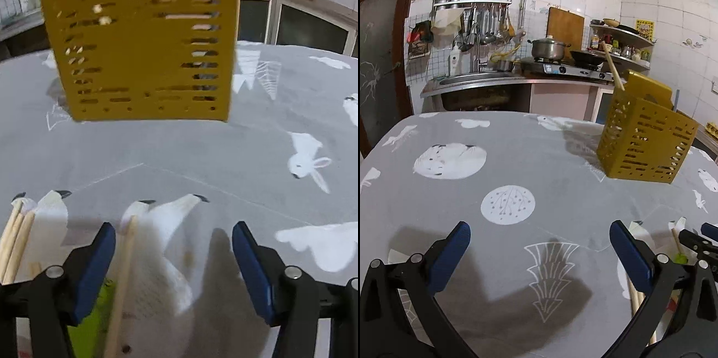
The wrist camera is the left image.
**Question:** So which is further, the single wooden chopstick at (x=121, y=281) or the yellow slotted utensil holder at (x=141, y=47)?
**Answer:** The yellow slotted utensil holder

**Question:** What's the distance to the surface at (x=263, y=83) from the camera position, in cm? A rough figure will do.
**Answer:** 25 cm

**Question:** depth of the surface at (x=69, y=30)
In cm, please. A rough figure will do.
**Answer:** 15 cm

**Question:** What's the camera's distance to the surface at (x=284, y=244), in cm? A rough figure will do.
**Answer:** 14 cm

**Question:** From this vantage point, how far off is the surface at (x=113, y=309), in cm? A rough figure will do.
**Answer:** 12 cm

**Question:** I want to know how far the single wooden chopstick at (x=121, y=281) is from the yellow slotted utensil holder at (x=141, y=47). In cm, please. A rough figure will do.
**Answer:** 16 cm

